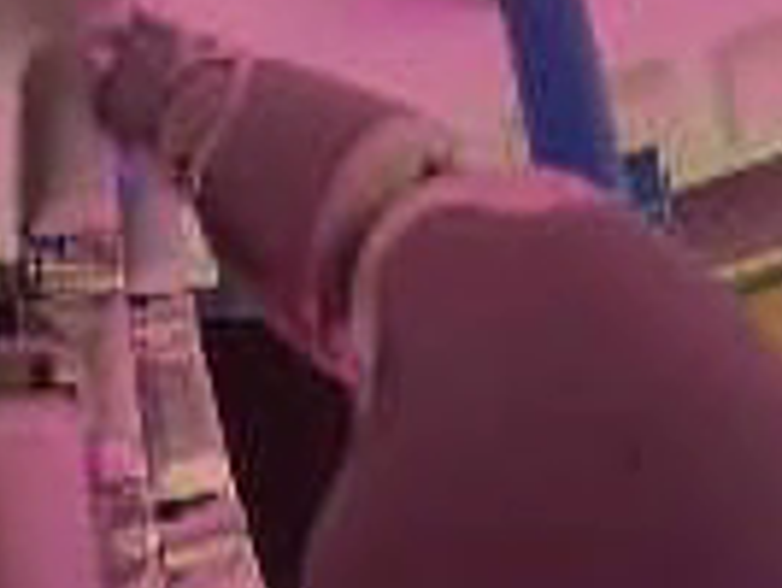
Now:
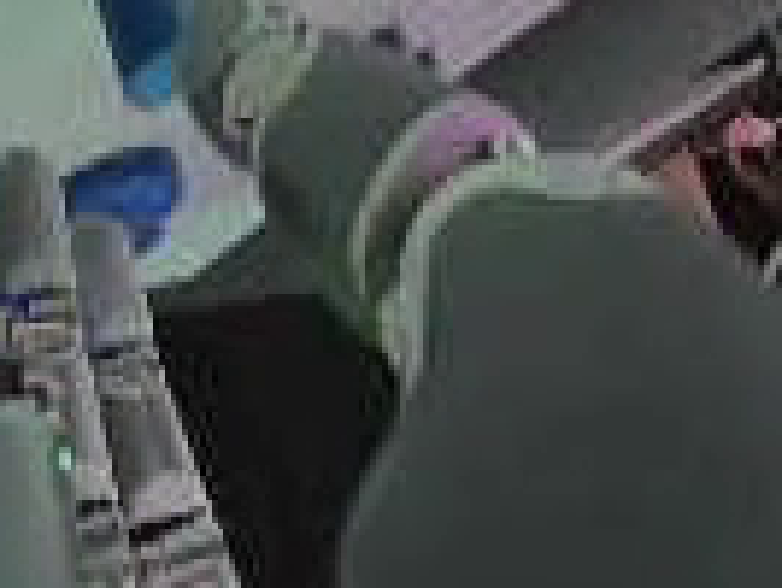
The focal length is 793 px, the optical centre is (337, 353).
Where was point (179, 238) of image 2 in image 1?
hidden
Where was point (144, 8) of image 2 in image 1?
[579, 143]
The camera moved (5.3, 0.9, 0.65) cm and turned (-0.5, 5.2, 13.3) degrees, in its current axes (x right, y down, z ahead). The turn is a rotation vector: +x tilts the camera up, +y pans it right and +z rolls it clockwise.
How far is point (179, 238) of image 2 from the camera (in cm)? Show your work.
Same point in image 1: hidden, so can't triangulate
Depth: about 38.8 cm
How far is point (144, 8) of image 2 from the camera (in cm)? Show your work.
Same point in image 1: (579, 143)
Lens distortion: too large to triangulate
Depth: about 12.3 cm
